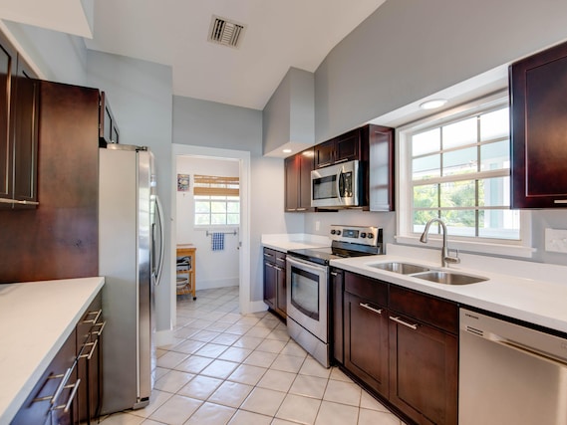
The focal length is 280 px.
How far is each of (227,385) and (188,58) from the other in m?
3.08

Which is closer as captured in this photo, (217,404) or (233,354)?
(217,404)

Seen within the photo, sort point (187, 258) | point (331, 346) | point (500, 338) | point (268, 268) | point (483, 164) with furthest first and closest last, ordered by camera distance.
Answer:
point (187, 258) → point (268, 268) → point (331, 346) → point (483, 164) → point (500, 338)

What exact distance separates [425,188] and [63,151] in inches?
105

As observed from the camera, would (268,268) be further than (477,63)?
Yes

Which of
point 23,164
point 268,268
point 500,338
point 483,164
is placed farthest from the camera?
point 268,268

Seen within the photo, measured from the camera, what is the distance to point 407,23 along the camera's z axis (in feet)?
6.60

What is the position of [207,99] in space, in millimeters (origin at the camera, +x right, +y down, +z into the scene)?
(-944, -1426, 3517)

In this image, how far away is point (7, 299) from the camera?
54.6 inches

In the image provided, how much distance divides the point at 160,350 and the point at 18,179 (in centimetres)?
203

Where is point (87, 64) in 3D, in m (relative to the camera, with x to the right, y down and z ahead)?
(-1.87, -1.42, 2.72)

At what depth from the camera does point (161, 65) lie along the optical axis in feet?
9.73

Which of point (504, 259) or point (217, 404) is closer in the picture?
point (504, 259)

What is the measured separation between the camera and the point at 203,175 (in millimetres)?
5078

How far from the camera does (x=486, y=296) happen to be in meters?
1.28

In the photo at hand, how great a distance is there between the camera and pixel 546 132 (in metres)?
1.25

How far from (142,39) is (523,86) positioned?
2993 millimetres

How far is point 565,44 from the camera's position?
1184 mm

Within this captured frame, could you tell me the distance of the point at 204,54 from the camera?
9.36 ft

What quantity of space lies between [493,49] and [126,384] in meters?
3.02

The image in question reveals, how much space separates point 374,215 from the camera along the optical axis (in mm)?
2773

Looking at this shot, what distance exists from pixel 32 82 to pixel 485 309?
266 cm

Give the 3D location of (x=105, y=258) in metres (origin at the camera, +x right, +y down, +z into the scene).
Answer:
(-1.14, 0.29, 1.82)
